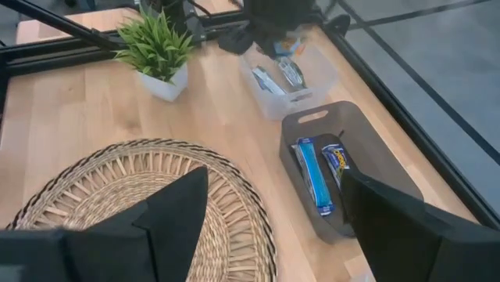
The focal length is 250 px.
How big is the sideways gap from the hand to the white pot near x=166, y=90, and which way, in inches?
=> left: 6.4 inches
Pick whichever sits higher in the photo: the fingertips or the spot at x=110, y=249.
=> the fingertips
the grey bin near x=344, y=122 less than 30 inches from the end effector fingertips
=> yes
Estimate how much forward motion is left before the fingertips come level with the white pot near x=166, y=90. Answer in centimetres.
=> around 37.0 centimetres
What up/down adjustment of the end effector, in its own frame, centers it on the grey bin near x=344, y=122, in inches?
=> down: 2.8 inches
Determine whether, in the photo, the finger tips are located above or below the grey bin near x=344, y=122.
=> below
